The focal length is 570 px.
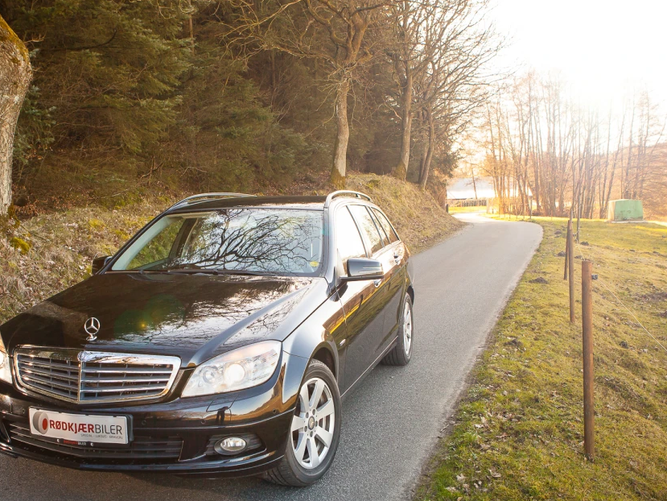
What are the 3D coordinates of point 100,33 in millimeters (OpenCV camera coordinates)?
(-4036, -3762, 9557)

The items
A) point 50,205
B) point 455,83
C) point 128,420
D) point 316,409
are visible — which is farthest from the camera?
point 455,83

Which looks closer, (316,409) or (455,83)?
(316,409)

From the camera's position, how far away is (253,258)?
4.23 m

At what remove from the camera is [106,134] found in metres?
11.6

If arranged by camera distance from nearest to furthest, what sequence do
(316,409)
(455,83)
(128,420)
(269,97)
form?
(128,420) → (316,409) → (269,97) → (455,83)

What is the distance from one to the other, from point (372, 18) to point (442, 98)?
11879 mm

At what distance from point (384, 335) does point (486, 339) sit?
2424 mm

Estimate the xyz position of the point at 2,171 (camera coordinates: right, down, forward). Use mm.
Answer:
(-4590, -1087, 7589)

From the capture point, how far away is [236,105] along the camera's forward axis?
14424 millimetres

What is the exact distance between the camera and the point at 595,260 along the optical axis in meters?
17.8

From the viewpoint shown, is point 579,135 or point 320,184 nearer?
point 320,184

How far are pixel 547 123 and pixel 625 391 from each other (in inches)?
2075

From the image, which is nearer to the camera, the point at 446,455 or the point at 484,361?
the point at 446,455

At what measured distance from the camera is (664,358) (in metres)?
8.34

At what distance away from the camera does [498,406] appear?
4.83 metres

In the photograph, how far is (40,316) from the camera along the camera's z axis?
3.42m

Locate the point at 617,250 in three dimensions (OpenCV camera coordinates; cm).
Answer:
(1074, 0, 2205)

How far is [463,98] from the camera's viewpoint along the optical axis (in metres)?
30.7

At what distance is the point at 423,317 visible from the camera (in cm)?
819

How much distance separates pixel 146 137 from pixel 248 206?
7.77 metres

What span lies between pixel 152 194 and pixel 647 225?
38.2 m

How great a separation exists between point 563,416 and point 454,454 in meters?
1.49
